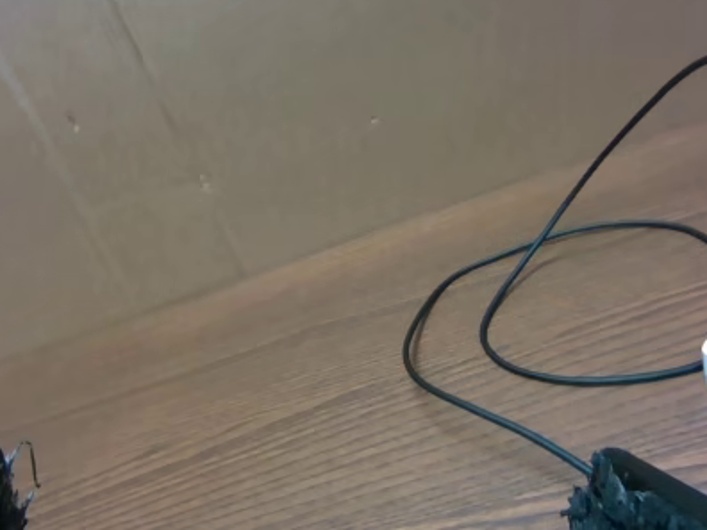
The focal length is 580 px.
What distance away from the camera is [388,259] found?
0.56 m

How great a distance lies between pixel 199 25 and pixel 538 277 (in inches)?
15.15

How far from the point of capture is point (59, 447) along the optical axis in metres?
0.48

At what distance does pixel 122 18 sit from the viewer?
1.769 ft

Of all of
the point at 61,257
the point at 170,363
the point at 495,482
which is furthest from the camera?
the point at 61,257

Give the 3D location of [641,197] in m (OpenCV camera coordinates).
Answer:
(0.239, -0.057, 0.501)

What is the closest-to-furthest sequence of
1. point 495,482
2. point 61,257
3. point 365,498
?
point 495,482, point 365,498, point 61,257

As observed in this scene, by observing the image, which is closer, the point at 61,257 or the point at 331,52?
the point at 331,52

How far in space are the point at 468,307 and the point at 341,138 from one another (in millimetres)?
236

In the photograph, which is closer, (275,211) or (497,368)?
(497,368)

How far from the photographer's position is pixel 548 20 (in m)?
0.55

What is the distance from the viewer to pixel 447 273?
1.658 ft

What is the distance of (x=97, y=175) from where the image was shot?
604 millimetres

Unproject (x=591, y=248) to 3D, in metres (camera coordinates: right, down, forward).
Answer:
(0.183, -0.012, 0.462)

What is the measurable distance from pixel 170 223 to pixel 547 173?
0.40m

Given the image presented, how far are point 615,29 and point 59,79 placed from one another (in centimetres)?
53.9

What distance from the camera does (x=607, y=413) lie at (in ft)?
1.05

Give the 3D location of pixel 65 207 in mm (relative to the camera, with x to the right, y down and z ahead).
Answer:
(-320, -63, 619)

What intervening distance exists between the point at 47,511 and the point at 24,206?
35.3 centimetres

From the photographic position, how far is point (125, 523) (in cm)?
37.1

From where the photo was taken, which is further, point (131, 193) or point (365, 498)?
point (131, 193)

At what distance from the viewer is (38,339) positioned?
68.9cm

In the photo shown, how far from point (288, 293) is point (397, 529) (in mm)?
312
